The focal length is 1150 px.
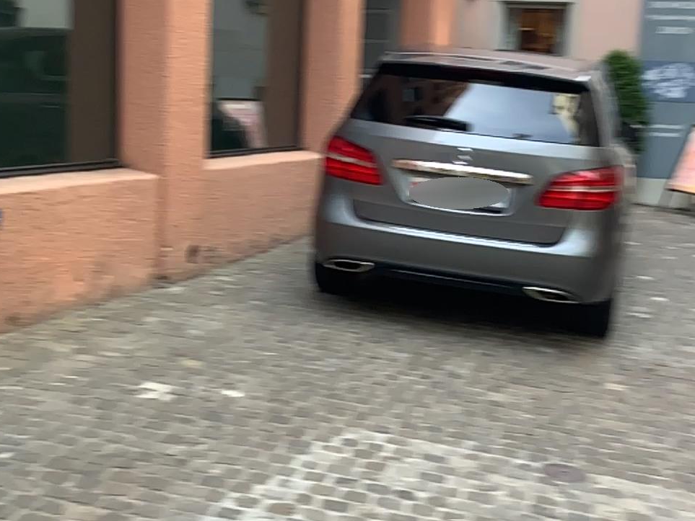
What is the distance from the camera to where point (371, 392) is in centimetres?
495

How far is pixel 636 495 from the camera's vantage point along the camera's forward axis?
4118 mm

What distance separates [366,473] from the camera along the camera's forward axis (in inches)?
157

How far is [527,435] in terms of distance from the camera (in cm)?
465
